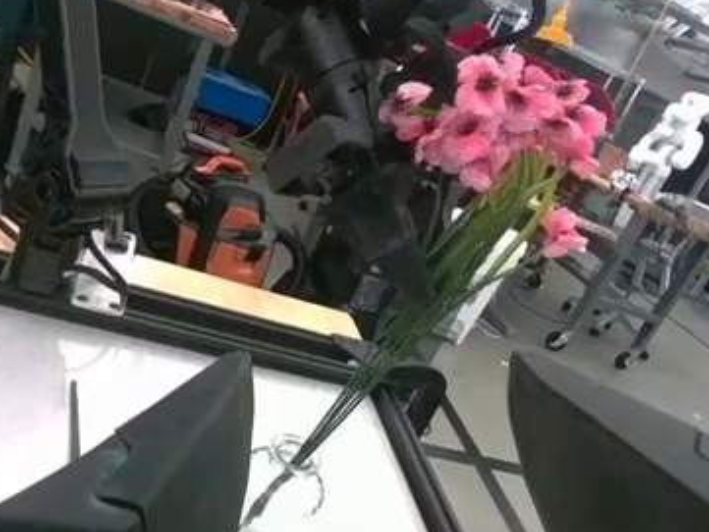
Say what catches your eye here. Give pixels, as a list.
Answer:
- pink spray (493,108)

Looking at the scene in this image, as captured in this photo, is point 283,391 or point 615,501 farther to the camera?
point 283,391

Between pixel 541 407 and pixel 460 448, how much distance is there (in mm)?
2386

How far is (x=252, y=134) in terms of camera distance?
3.644 meters

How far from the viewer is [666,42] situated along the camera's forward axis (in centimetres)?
506.4

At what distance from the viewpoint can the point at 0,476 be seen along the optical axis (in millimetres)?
399

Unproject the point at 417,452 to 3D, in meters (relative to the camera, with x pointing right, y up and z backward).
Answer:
(0.059, -0.177, -0.607)

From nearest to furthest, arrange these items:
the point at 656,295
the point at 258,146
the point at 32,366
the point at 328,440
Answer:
the point at 32,366, the point at 328,440, the point at 258,146, the point at 656,295

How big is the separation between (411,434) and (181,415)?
0.574 metres

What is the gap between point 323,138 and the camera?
32.5 centimetres

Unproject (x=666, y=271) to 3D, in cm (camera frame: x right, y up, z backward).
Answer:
(190.0, -3.6, -397.7)

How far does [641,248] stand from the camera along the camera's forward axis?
3958 millimetres

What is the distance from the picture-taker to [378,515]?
1.733 ft

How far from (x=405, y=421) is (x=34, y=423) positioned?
1.138ft

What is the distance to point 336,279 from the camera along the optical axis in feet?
7.735

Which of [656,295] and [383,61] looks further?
[656,295]

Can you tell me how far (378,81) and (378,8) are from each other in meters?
0.044

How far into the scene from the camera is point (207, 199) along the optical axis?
200.2 centimetres
